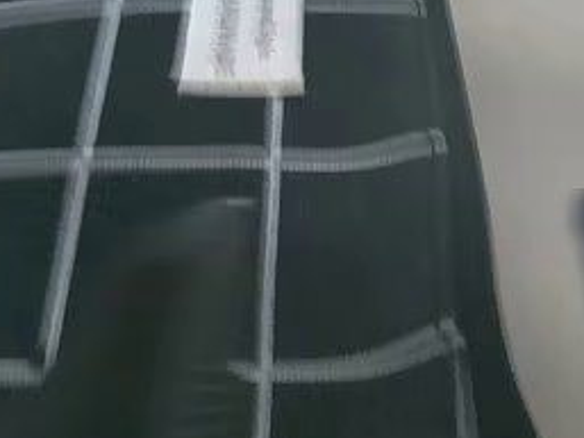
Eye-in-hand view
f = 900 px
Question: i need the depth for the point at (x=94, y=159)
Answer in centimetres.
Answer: The point at (x=94, y=159) has a depth from the camera of 15.8 centimeters.

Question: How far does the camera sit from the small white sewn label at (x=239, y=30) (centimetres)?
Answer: The small white sewn label at (x=239, y=30) has a depth from the camera of 17.1 centimeters.

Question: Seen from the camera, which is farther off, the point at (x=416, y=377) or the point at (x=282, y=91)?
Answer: Of the two, the point at (x=416, y=377) and the point at (x=282, y=91), the farther is the point at (x=282, y=91).

